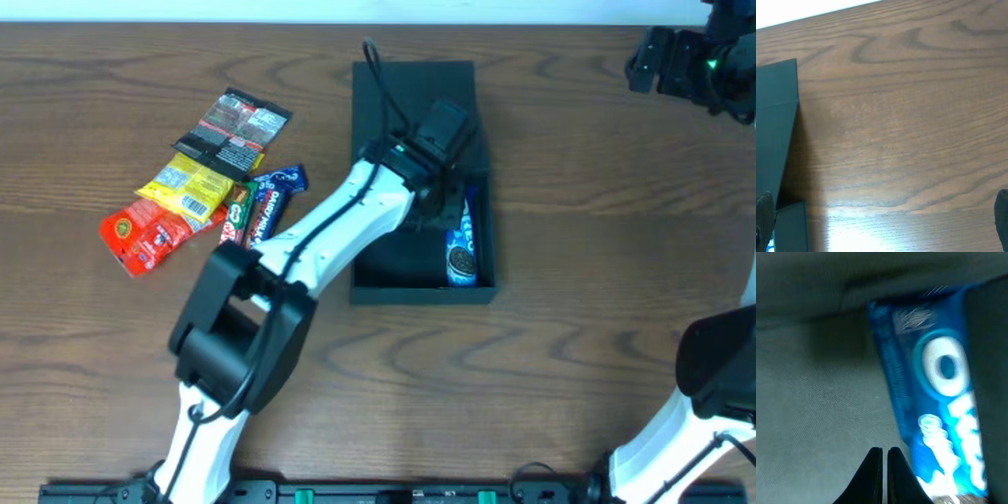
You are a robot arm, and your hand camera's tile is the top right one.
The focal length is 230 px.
1. Using depth, how far is the surface at (x=891, y=64) from the surface at (x=987, y=22)?
A: 108 mm
B: 161 mm
C: 241 mm
B: 161 mm
2. Tell me the distance between the camera and the surface at (x=861, y=74).
A: 376 mm
B: 1727 mm
C: 805 mm
A: 376 mm
3. Length of the straight line joining the surface at (x=861, y=74) and the surface at (x=843, y=157)?
A: 65 mm
B: 139 mm
C: 300 mm
B: 139 mm
4. Compute the depth of the surface at (x=891, y=64) in camera coordinates.
A: 368 mm
B: 608 mm
A: 368 mm
5. I'd like the distance from the camera to the surface at (x=850, y=239).
A: 347 mm
B: 224 mm
A: 347 mm
6. Say the depth of the surface at (x=987, y=22).
A: 349 mm
B: 632 mm
C: 193 mm
A: 349 mm
